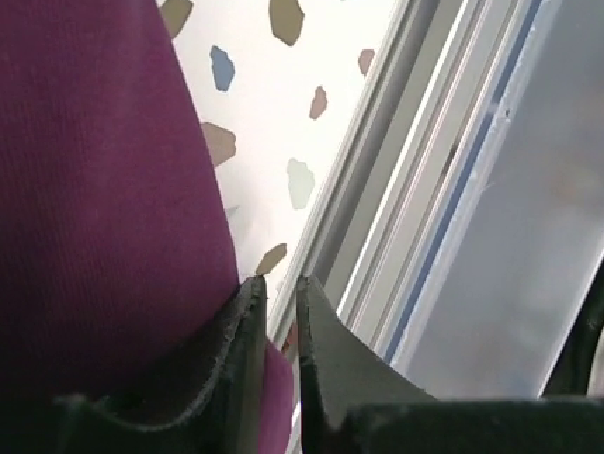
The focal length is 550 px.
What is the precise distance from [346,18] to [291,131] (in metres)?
0.038

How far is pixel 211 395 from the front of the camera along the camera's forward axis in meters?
0.075

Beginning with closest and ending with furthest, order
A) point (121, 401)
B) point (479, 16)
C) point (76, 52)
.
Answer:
1. point (121, 401)
2. point (76, 52)
3. point (479, 16)

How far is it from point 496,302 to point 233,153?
0.969 feet

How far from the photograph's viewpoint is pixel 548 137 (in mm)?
338

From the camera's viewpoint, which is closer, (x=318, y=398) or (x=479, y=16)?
(x=318, y=398)

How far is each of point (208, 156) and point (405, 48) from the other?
0.091 meters

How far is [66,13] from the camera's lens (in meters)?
0.095

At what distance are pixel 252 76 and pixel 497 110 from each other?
0.160 m

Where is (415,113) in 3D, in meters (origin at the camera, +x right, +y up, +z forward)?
(0.044, 0.044, 0.209)

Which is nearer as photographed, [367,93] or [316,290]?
[316,290]

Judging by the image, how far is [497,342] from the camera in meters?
0.432

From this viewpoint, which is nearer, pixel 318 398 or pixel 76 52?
pixel 318 398

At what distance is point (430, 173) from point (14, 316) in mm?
180

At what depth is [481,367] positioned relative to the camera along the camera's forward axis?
42.0 centimetres

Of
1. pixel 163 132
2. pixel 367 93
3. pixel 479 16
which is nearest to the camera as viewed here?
pixel 163 132

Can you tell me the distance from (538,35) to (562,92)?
0.247ft

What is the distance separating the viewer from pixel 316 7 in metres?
0.149

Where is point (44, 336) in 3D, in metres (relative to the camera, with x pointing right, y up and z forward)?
(-0.052, -0.022, 0.112)

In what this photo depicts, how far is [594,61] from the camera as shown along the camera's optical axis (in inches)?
13.84

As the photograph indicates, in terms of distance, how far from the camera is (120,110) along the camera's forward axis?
112 millimetres

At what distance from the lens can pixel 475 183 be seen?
27.2 cm

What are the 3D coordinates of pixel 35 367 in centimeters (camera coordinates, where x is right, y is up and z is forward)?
(-5.4, -2.8, 11.4)
